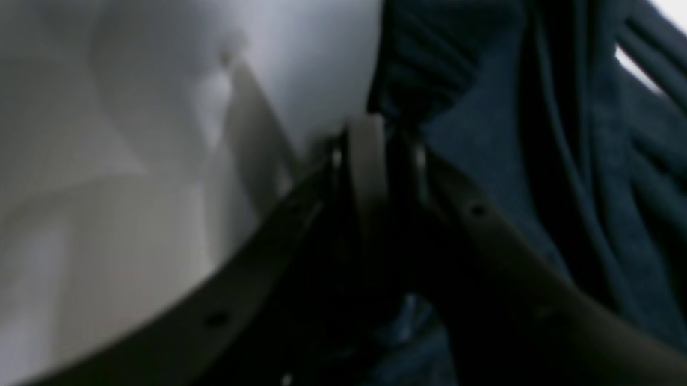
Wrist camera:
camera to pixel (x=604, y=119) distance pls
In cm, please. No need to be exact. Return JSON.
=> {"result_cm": 21}
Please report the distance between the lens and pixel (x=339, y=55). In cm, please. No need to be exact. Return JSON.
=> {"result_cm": 19}
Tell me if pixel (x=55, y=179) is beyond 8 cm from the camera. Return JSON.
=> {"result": true}
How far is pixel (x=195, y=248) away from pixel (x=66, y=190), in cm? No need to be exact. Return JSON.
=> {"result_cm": 5}
